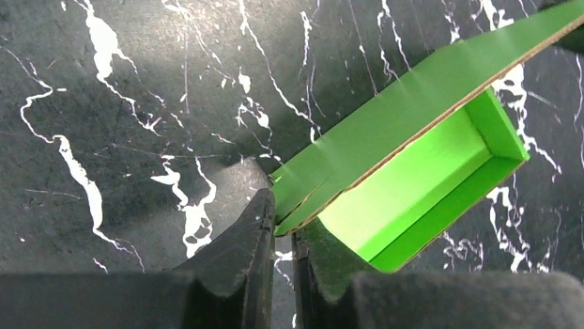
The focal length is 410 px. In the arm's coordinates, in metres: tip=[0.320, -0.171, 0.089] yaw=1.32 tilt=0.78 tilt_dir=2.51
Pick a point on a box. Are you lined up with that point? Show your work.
Box: pixel (406, 164)
Going straight down, the gripper lands at: (237, 161)
Error right in the picture ≈ 0.100 m
Error up in the picture ≈ -0.006 m
Picture right, in the arm's axes = (cos(yaw), sin(yaw)) = (cos(1.32), sin(1.32)) = (0.248, 0.969)
Picture up, in the arm's axes = (-sin(yaw), cos(yaw)) = (-0.969, 0.248)
Move = error right × picture right + error up × picture up = 0.100 × (0.248, 0.969) + (-0.006) × (-0.969, 0.248) = (0.031, 0.095) m
Goal = tip + move = (0.320, -0.171) + (0.031, 0.095) = (0.351, -0.076) m
Length of the move = √(0.031² + 0.095²) = 0.100 m
Lined up (within 0.02 m)? 0.100 ≥ 0.02, so no
